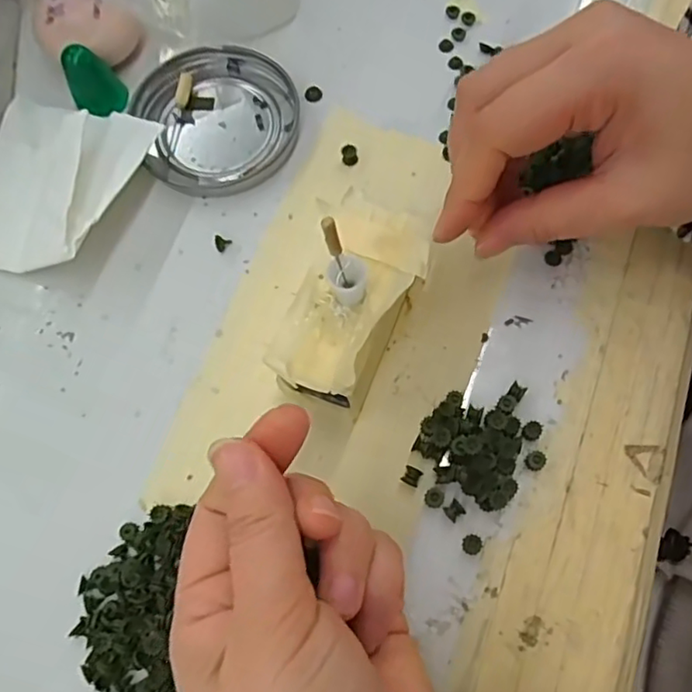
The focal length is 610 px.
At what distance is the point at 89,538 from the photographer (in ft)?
0.809

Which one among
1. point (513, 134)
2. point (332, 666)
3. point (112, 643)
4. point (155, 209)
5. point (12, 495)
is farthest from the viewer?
point (155, 209)

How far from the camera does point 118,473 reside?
0.840 feet

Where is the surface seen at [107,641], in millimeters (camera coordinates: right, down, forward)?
(-86, 108, 224)

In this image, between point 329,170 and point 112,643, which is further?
point 329,170

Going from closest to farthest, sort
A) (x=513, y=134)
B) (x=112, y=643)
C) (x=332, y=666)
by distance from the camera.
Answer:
(x=332, y=666) < (x=513, y=134) < (x=112, y=643)

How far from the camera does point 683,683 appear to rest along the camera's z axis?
0.260 metres

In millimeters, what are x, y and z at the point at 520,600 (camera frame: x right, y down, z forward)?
(66, 97, 222)

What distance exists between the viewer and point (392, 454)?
0.798ft

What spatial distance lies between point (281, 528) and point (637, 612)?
0.147m

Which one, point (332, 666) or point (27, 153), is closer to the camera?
point (332, 666)

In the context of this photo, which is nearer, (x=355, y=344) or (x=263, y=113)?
(x=355, y=344)

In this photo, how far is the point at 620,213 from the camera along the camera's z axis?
21.4cm

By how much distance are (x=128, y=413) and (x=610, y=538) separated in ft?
0.665

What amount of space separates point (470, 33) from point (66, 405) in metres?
0.262

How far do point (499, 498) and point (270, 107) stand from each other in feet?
0.708

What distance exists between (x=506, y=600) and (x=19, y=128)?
0.308 metres

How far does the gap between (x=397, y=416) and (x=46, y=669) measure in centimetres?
16.2

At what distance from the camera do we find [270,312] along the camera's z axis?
27.4cm

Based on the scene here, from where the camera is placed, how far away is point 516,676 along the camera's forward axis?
212mm

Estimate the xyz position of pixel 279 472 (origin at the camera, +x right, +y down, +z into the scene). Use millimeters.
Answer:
(-19, 38, 182)

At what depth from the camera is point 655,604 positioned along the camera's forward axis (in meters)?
0.289

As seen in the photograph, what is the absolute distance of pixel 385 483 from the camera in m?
0.240
